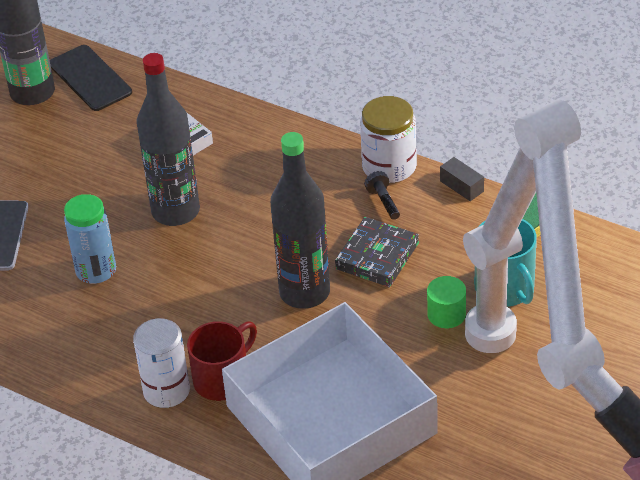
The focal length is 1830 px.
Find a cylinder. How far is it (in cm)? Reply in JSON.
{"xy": [446, 302], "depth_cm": 261.3}
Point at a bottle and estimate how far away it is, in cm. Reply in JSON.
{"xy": [299, 230], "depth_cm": 257.2}
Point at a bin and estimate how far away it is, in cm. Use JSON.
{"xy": [330, 399], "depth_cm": 256.1}
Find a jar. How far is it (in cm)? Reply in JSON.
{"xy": [388, 138], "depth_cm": 279.3}
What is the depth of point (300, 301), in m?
2.678
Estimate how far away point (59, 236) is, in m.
2.819
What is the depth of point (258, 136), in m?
2.956
